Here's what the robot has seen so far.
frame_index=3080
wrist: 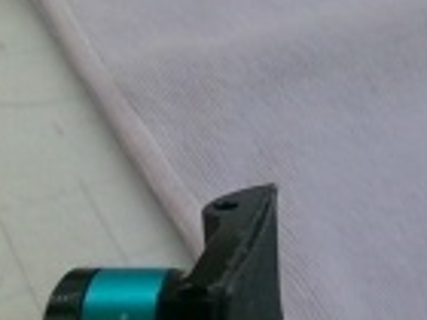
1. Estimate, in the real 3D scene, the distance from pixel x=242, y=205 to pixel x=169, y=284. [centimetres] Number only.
1.9
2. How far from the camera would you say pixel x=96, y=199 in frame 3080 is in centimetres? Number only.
16.6
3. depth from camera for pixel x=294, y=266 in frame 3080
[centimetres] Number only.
15.5
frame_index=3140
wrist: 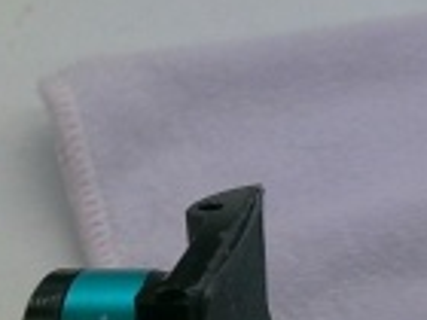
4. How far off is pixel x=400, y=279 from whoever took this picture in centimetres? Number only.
15.3
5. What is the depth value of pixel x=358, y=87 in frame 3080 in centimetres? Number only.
21.1
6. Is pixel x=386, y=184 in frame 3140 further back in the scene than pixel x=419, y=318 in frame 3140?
yes
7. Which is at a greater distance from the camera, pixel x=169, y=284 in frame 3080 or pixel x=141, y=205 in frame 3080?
pixel x=141, y=205 in frame 3080
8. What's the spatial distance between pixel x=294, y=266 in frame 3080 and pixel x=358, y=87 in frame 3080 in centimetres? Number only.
7.9
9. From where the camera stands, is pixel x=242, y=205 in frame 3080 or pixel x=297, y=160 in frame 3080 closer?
pixel x=242, y=205 in frame 3080
